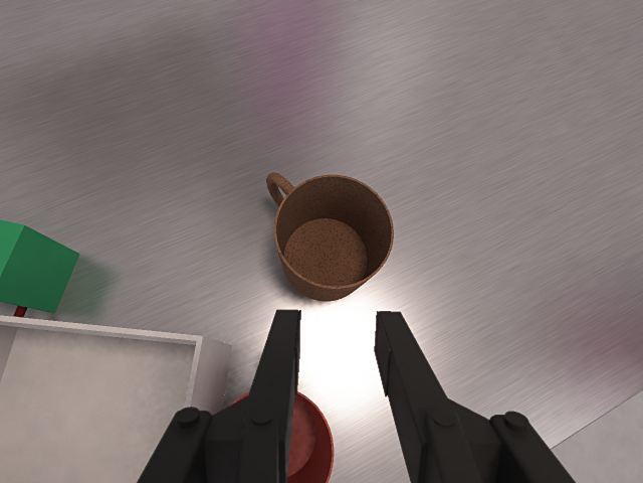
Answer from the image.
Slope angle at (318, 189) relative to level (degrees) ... 88
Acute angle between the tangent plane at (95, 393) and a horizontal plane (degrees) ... 0
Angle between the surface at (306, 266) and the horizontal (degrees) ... 0
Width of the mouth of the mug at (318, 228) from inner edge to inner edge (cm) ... 9.6
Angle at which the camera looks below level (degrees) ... 72
